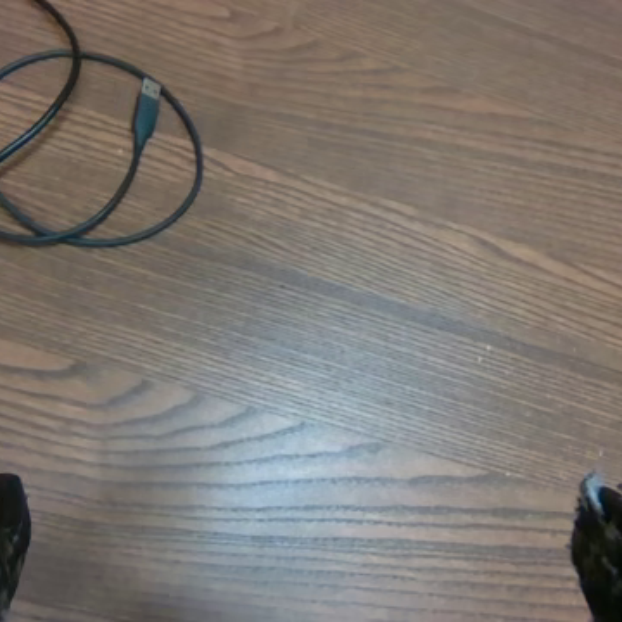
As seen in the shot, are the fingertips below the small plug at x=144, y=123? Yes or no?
yes
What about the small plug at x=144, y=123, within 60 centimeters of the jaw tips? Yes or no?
yes
